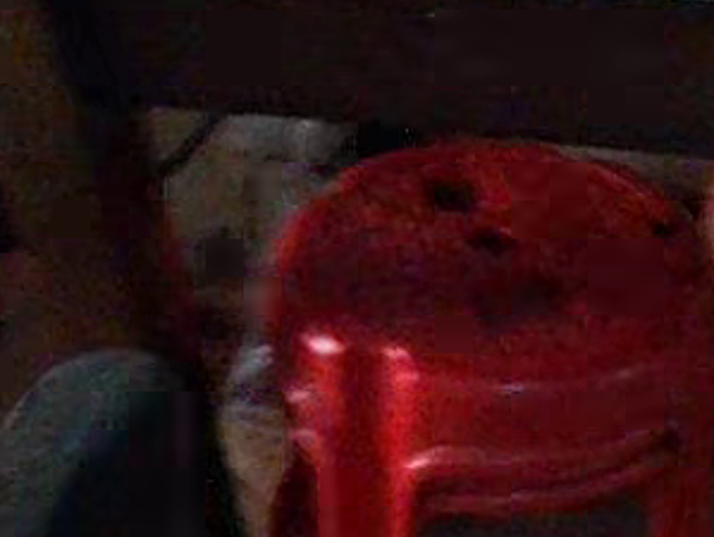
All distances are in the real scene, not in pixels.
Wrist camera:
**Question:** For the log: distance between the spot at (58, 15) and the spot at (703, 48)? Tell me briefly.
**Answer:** About 292 mm.

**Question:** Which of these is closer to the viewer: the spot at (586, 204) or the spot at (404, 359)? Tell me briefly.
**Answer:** Closer: the spot at (404, 359)

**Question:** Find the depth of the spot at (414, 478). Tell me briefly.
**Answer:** 585 mm, roughly.

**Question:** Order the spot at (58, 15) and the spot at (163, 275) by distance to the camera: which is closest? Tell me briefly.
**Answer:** Should be the spot at (58, 15).

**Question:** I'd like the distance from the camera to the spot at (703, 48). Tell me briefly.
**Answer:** Roughly 379 mm.

